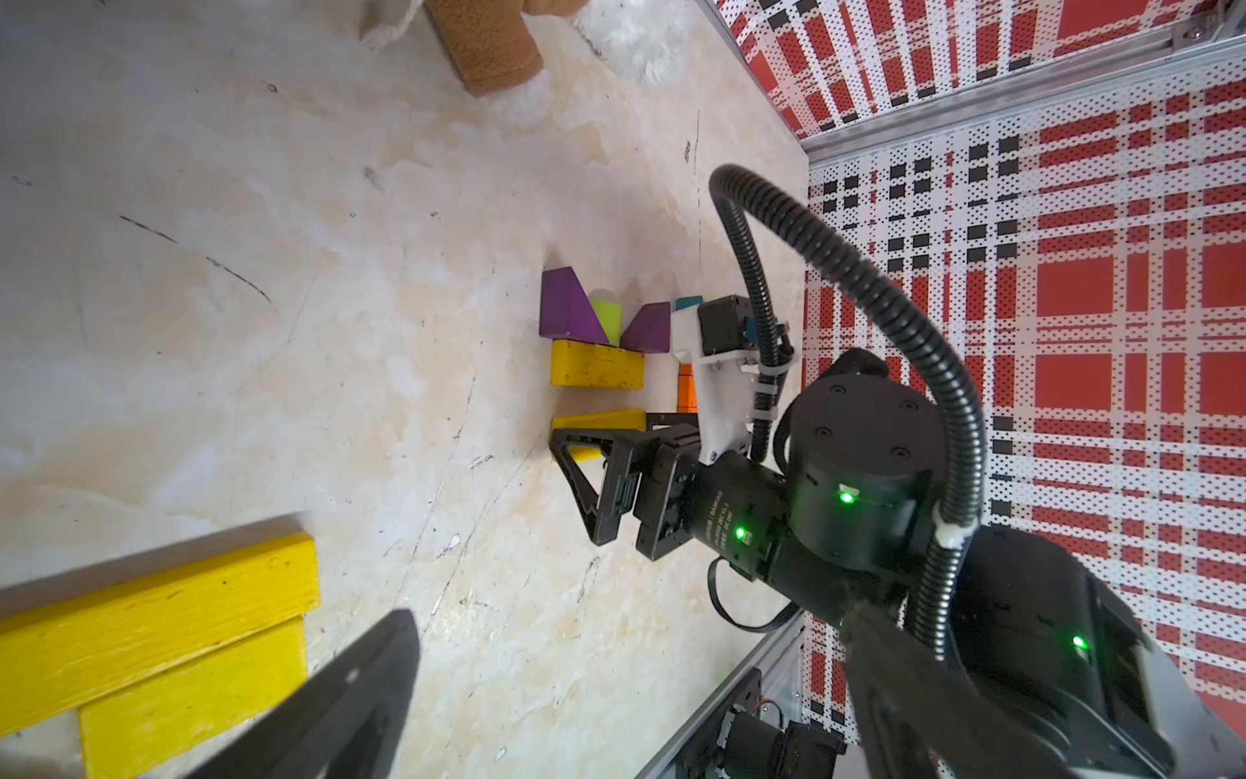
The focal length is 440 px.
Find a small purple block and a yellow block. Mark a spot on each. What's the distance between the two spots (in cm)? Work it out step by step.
Small purple block: pixel (568, 317), depth ≈ 28.2 cm
Yellow block: pixel (145, 723), depth ≈ 15.5 cm
Offset across the image ≈ 20.3 cm
Depth offset = 28.2 − 15.5 = 12.7 cm
Straight-line distance = √(offset across the image² + depth offset²) = √(20.3² + 12.7²) = 23.9 cm
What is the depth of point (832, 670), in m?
0.73
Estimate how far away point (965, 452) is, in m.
0.14
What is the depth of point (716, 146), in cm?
48.0
